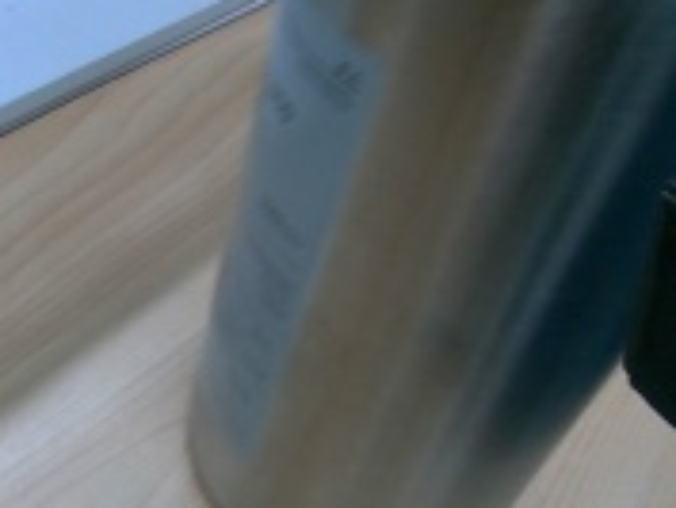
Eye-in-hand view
Do you have the tumbler in sight? True or false?
True.
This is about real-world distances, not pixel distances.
Judging from the image, how far is pixel (528, 59) from pixel (498, 441)?
About 0.085 metres.
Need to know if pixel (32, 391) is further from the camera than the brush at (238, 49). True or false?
I can't tell, because I don't see any brush.
